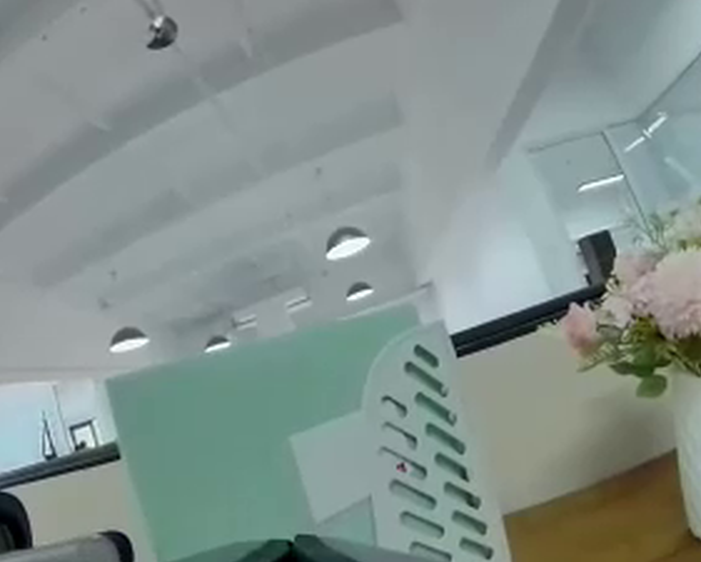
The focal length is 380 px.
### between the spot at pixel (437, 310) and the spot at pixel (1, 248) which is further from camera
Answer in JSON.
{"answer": "spot at pixel (437, 310)"}

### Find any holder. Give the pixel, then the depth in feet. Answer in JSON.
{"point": [442, 455], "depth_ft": 0.9}

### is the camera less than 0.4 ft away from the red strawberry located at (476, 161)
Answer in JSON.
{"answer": null}

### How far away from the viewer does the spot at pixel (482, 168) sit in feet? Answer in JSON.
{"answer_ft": 9.7}

